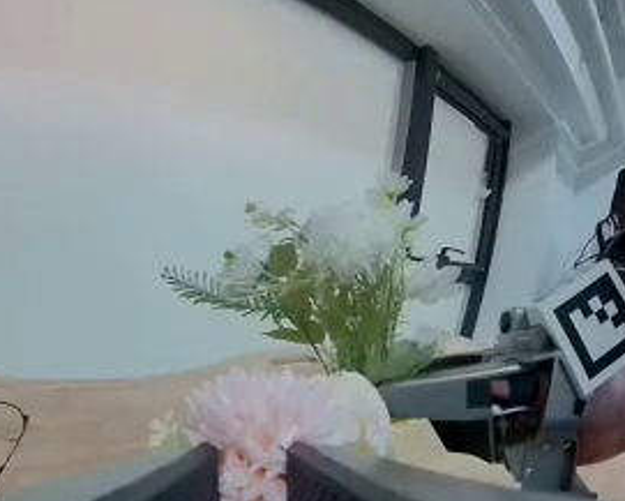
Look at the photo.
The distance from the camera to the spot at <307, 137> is 43 in.
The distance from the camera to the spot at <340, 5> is 40 in.
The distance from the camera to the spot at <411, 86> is 52 in.
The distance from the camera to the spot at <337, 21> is 43 in.
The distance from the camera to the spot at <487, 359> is 10 in.
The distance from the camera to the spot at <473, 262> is 77 in.
